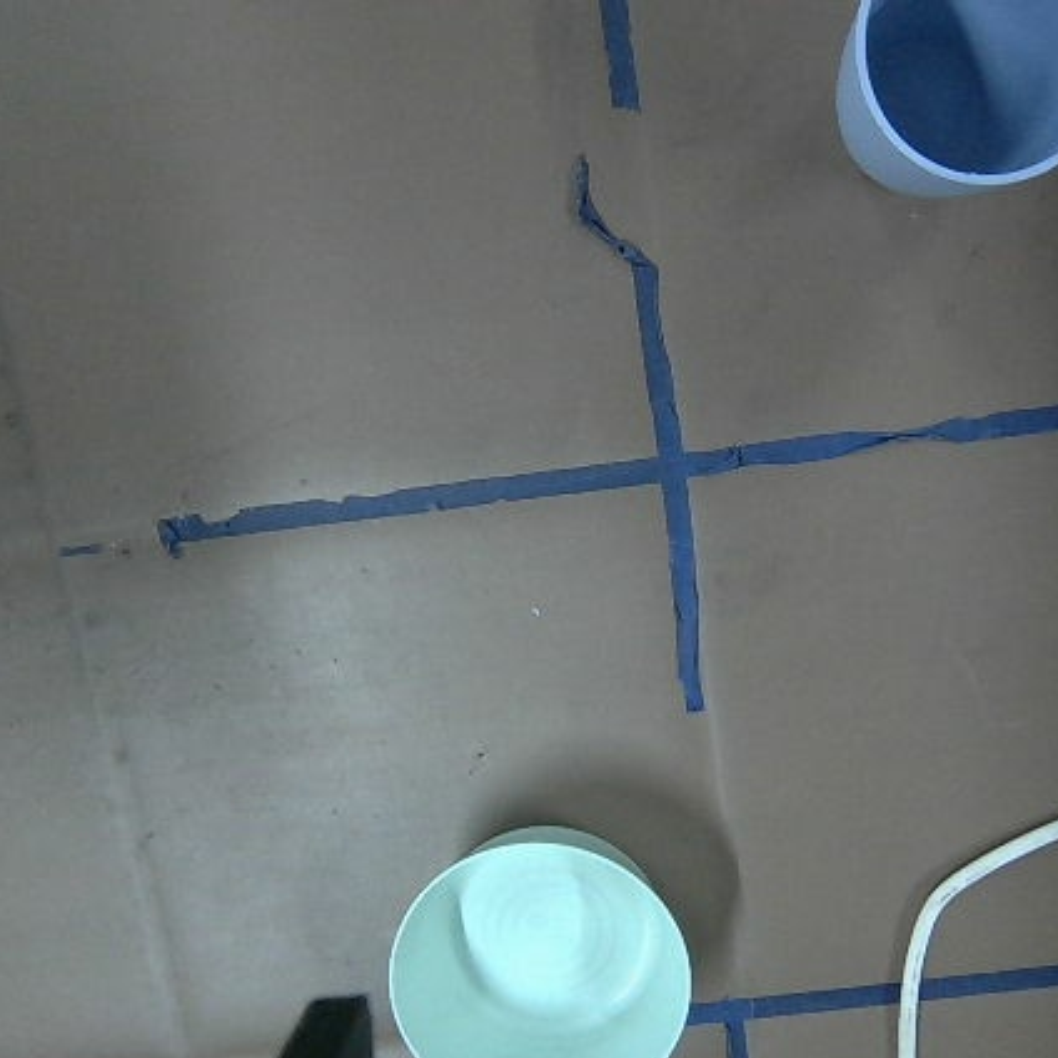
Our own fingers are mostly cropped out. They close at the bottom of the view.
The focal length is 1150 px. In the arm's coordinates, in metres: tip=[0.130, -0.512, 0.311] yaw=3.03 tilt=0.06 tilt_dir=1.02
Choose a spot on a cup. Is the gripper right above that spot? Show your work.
Cup: at (537, 959)
Going straight down, the gripper lands at: (686, 628)
Offset right in the image ~ -0.065 m
Offset up in the image ~ -0.145 m
Image right, in the arm's axes = (cos(yaw), sin(yaw)) = (cos(3.03), sin(3.03)) = (-0.994, 0.111)
Image up, in the arm's axes = (-sin(yaw), cos(yaw)) = (-0.111, -0.994)
Move = offset right * image right + offset up * image up = -0.065 * (-0.994, 0.111) + (-0.145) * (-0.111, -0.994) = (0.081, 0.137) m
Target = tip + move = (0.130, -0.512) + (0.081, 0.137) = (0.211, -0.375) m
Length of the move = sqrt(0.081**2 + 0.137**2) = 0.159 m
Lined up (within 0.02 m)? 0.159 >= 0.02, so no
